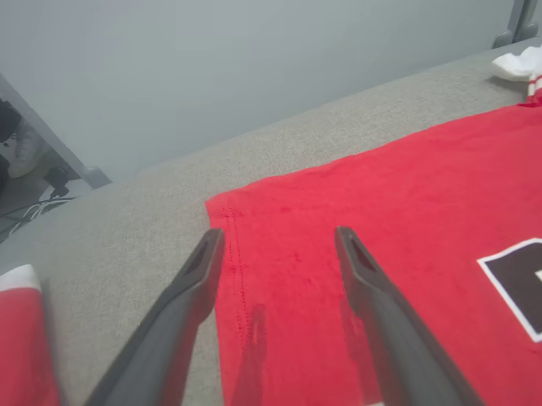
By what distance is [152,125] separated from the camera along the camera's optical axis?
547 mm

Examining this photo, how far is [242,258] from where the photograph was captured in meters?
0.18

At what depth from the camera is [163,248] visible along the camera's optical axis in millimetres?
212

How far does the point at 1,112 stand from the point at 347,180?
1.39 metres

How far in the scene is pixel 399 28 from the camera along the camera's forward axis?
0.51 meters

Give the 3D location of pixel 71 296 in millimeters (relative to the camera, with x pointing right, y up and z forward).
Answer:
(-142, -67, 204)

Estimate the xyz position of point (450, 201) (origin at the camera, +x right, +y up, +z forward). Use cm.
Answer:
(11.1, 0.1, 16.6)

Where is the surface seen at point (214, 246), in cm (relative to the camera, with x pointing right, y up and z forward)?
(-1.9, -1.5, 9.6)

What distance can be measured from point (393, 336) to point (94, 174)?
667mm

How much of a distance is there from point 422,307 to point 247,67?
494 millimetres

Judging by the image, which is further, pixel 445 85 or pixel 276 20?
pixel 276 20

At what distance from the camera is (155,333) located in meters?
0.07

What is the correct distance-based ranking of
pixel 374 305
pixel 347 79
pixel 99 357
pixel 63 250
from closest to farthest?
pixel 374 305
pixel 99 357
pixel 63 250
pixel 347 79

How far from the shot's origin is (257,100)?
55.6 centimetres

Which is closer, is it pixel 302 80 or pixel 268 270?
pixel 268 270

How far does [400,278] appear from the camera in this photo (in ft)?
0.47

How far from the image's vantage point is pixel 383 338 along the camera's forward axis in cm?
6.4

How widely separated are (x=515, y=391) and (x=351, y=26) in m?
0.56

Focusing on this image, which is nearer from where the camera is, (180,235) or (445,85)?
(180,235)

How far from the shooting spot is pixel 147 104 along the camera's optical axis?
517 millimetres

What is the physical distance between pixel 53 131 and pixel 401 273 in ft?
2.03

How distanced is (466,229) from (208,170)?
8.48 inches

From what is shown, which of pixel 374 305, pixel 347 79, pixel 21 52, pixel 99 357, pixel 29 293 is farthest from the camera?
pixel 347 79
